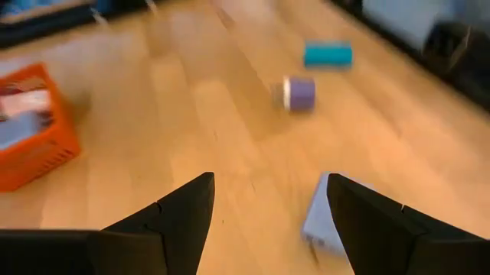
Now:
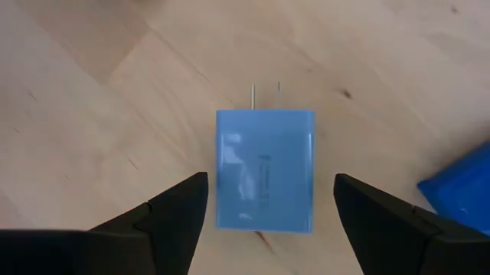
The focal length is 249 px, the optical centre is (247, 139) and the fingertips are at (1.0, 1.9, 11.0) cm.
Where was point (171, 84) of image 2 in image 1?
[293, 157]
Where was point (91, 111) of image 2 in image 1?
[242, 152]
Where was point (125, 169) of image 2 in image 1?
[247, 188]
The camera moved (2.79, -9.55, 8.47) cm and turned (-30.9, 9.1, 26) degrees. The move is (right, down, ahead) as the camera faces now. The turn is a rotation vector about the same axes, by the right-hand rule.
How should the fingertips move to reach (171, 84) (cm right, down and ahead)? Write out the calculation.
Same point in image 1: (293, 157)
Lens distortion: small
With the camera's turn undone = (293, 157) rotated by (30.9, -9.1, -26) degrees = (227, 3)
Shift in y = 3 - 84 = -81 px
Pixels from centre = 3 - 139 = -136 px
Depth = (focal length × move down - pixels from centre × move ahead) / shift = (249 × (-9.55) - (-136) × 8.47) / (-81) = (-2377.95 - (-1151.92)) / (-81) = -1226.03 / (-81) = 15.1 cm
Right of the camera = (x - centre x) × depth / focal length = (171 - 247) × 15.1 / 249 = -4.6 cm
Down from the camera = (y - centre y) × depth / focal length = (84 - 139) × 15.1 / 249 = -3.3 cm
Offset = (right, down, depth) - fingertips = (-4.6, -3.3, 15.1) - (1.0, 1.9, 11.0) = (-5.6, -5.2, 4.1) cm
Between the fingers? no
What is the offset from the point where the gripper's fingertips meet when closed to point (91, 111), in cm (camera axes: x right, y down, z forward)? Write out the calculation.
Same point in image 1: (242, 152)
Lens distortion: small
With the camera's turn undone = (242, 152) rotated by (30.9, -9.1, -26) degrees = (173, 22)
Shift in y = 22 - 111 = -89 px
Pixels from centre = 22 - 139 = -117 px
Depth = (focal length × move down - pixels from centre × move ahead) / shift = (249 × (-9.55) - (-117) × 8.47) / (-89) = (-2377.95 - (-990.99)) / (-89) = -1386.96 / (-89) = 15.6 cm
Right of the camera = (x - centre x) × depth / focal length = (91 - 247) × 15.6 / 249 = -9.8 cm
Down from the camera = (y - centre y) × depth / focal length = (111 - 139) × 15.6 / 249 = -1.8 cm
Offset = (right, down, depth) - fingertips = (-9.8, -1.8, 15.6) - (1.0, 1.9, 11.0) = (-10.8, -3.7, 4.6) cm
Between the fingers? no
